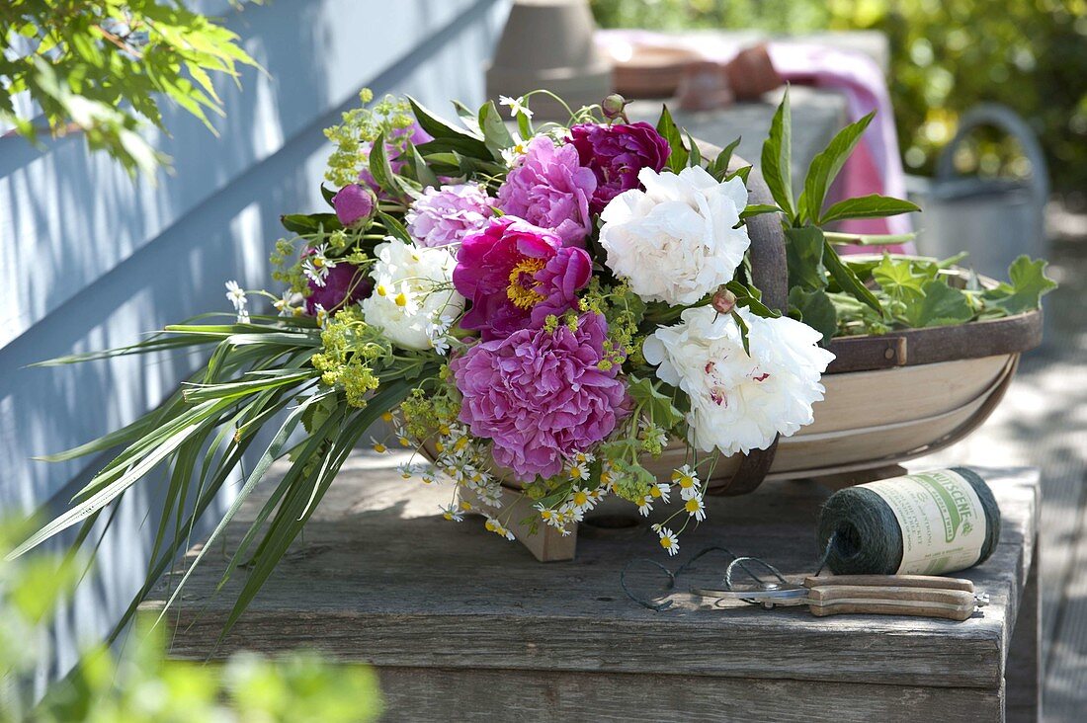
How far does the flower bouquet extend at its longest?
0.63m
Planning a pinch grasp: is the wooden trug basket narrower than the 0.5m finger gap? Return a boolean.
true
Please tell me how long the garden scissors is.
0.18m
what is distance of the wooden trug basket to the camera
1.27m
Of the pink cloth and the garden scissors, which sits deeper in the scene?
the pink cloth
